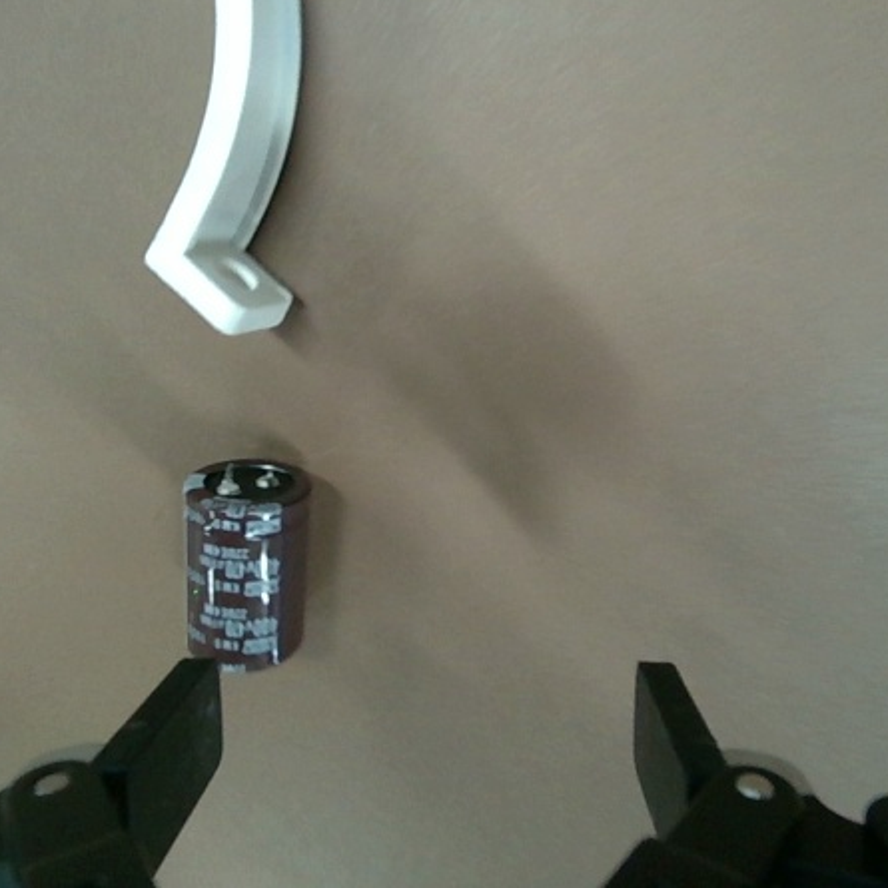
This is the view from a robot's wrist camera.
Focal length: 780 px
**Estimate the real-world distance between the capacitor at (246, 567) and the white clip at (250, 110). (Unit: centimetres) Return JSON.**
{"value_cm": 10.3}

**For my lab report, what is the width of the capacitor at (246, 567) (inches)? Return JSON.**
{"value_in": 1.1}

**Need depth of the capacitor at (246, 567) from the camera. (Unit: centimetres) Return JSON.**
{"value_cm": 18.6}

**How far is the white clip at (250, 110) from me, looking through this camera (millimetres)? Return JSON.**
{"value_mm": 158}

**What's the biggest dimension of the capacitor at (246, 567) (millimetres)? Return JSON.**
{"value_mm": 53}

